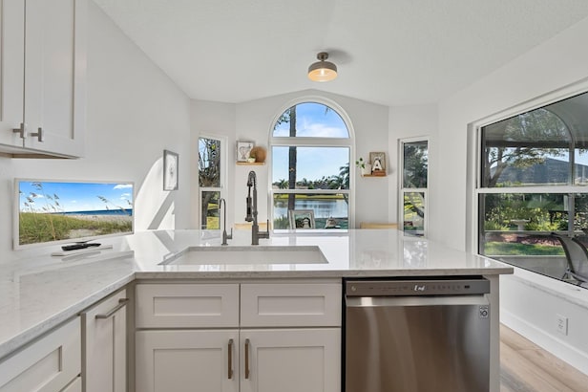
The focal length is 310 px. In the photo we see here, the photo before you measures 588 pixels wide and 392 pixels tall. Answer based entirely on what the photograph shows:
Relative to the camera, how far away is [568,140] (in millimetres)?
2359

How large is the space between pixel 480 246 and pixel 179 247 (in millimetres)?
3203

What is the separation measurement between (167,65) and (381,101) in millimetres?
2822

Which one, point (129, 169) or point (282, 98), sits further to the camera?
point (282, 98)

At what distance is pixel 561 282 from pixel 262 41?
3.23 m

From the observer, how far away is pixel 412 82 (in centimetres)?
362

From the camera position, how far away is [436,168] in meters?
4.11

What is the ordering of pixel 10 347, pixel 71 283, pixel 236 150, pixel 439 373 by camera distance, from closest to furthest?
pixel 10 347 < pixel 71 283 < pixel 439 373 < pixel 236 150

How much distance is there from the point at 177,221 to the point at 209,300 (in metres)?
2.53

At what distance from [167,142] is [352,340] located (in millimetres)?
2882

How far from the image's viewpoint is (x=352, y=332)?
1.30 metres

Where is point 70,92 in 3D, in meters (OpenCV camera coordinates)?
(-0.95, -0.44, 1.31)

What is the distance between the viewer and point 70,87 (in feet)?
4.29

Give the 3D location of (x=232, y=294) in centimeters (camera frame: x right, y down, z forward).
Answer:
(-26, 42, 129)

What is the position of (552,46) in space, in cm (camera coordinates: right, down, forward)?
(202, -117, 237)

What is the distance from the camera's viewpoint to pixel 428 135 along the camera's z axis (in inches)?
165

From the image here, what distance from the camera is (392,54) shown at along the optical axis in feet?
10.1

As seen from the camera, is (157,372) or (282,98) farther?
(282,98)

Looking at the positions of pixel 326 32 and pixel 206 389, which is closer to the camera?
pixel 206 389

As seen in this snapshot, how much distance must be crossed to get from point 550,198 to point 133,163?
3.50m

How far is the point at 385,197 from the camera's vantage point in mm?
4526

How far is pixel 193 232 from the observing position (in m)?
2.45

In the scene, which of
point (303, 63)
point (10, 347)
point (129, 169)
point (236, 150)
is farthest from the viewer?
point (236, 150)
